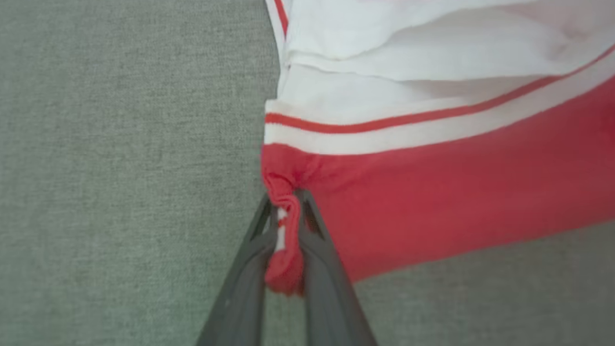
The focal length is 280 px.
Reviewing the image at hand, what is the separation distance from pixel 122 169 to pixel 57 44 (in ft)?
0.283

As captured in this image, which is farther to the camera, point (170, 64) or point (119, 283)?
point (170, 64)

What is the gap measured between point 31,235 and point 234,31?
0.439ft

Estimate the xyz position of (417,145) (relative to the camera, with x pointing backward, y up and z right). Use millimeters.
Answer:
(-122, 11, 45)

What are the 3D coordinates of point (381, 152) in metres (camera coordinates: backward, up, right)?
(-0.120, 0.008, 0.030)

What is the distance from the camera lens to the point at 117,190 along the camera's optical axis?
0.381 ft

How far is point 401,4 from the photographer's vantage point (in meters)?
0.141

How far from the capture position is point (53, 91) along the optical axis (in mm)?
129

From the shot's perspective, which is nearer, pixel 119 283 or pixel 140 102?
pixel 119 283

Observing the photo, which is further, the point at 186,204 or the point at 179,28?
the point at 179,28

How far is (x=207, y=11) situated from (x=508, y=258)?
0.606 feet

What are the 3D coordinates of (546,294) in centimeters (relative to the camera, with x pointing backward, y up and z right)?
(-11.7, -5.0, 9.8)

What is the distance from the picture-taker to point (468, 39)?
5.37 inches

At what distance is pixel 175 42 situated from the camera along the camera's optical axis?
0.141 m

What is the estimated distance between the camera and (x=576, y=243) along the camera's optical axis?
12.5 centimetres

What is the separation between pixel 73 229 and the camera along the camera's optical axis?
0.109 meters

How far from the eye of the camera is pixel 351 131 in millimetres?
123

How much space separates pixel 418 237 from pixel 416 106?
0.185 feet

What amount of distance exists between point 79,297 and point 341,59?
0.498 ft

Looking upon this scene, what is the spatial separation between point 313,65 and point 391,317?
112 millimetres

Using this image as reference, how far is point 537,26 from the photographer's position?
135mm
